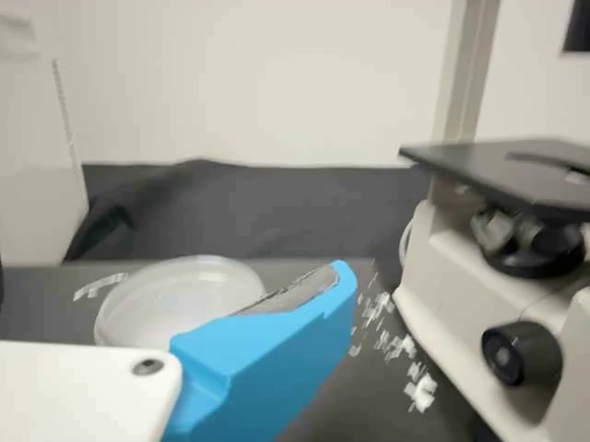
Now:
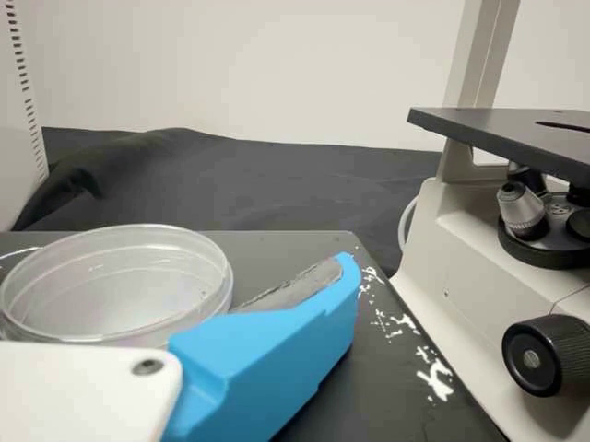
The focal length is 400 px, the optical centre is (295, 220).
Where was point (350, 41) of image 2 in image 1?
[353, 71]
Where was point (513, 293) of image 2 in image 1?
[491, 301]
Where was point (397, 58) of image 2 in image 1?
[397, 84]
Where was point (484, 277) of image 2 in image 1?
[468, 289]
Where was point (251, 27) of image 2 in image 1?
[261, 63]
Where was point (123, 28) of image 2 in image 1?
[145, 70]
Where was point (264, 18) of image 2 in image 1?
[272, 55]
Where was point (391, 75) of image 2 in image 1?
[392, 99]
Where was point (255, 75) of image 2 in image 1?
[266, 106]
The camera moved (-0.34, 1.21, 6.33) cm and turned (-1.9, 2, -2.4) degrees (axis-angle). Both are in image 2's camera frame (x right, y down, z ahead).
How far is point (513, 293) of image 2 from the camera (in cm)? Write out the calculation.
Same point in image 1: (491, 301)
Lens distortion: small
Without the rotation = (491, 301) rotated by (1.9, -2, 2.4) degrees = (470, 294)
Disparity in x = 470 − 513 = -43 px
Pixels from centre = 470 − 295 = 175 px
Depth = (focal length × move right − pixels from centre × move ahead) / disparity = (400 × (-0.34) − 175 × 6.33) / (-43) = (-136 − 1107.75) / (-43) = -1243.75 / (-43) = 28.9 cm
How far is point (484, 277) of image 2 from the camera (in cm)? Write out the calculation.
Same point in image 1: (468, 289)
Lens distortion: small
Without the rotation = (468, 289) rotated by (1.9, -2, 2.4) degrees = (448, 281)
Disparity in x = 448 − 484 = -36 px
Pixels from centre = 448 − 295 = 153 px
Depth = (focal length × move right − pixels from centre × move ahead) / disparity = (400 × (-0.34) − 153 × 6.33) / (-36) = (-136 − 968.49) / (-36) = -1104.49 / (-36) = 30.7 cm
